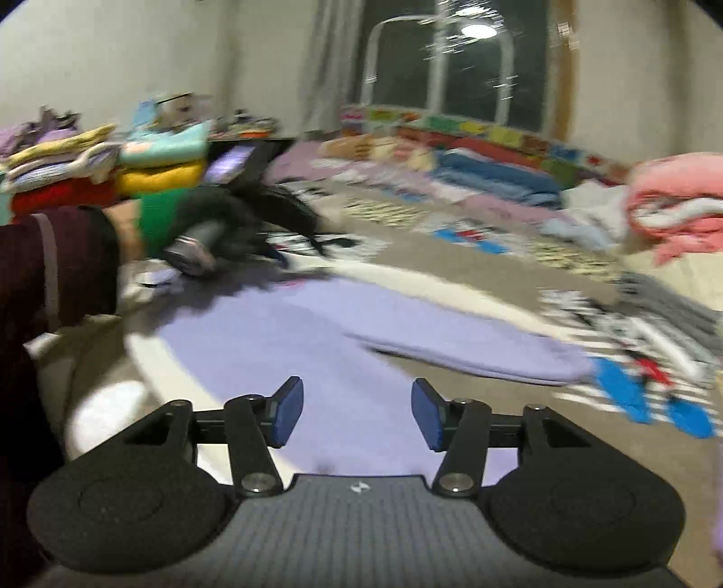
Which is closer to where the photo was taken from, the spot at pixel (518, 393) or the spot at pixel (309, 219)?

spot at pixel (518, 393)

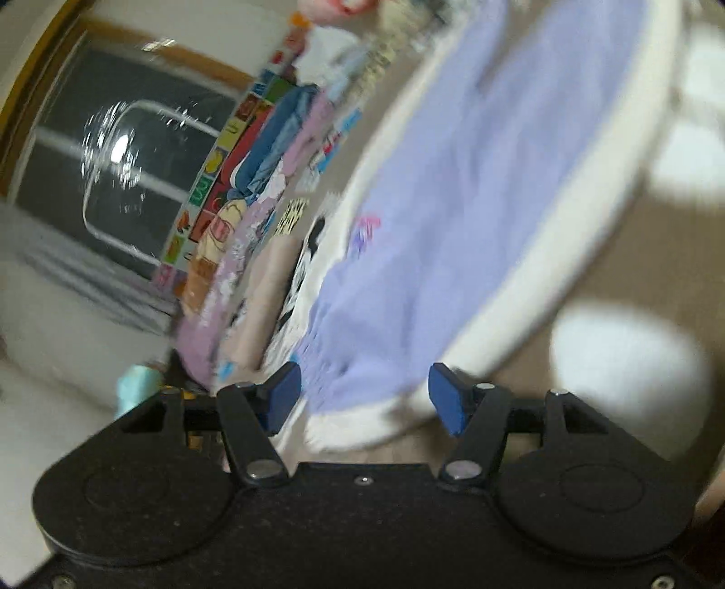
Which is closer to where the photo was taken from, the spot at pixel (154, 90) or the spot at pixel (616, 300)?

spot at pixel (616, 300)

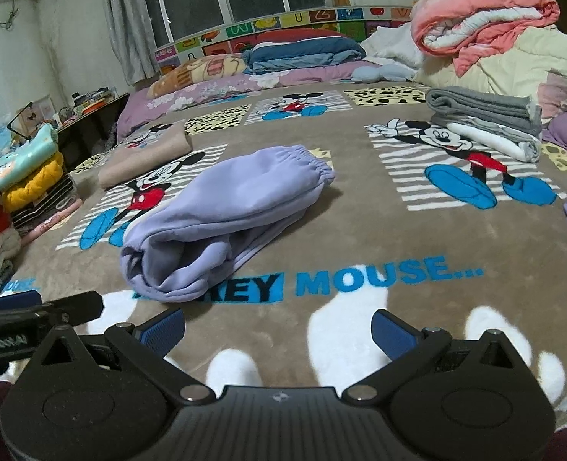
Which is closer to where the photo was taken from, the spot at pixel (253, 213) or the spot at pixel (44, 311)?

spot at pixel (44, 311)

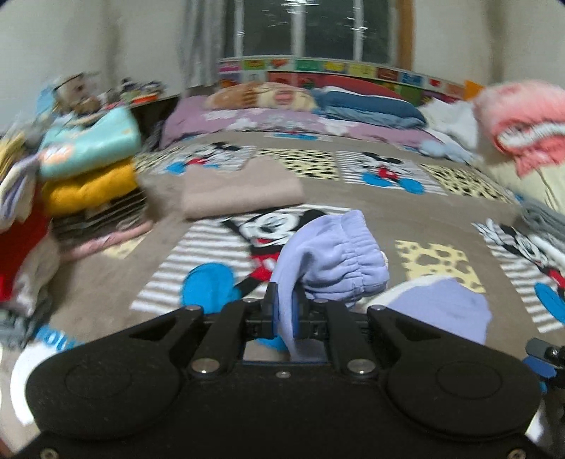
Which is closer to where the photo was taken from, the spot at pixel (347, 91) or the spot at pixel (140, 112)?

spot at pixel (347, 91)

